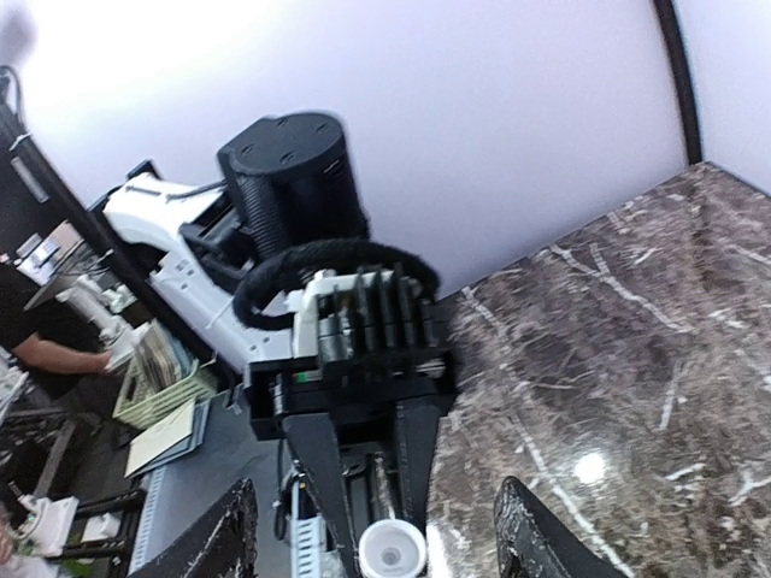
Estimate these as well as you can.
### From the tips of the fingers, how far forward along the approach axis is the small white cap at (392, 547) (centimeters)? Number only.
1.5

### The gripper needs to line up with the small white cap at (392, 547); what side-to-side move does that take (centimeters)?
0.6 right

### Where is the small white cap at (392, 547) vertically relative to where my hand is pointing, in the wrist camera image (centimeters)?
5.3 down

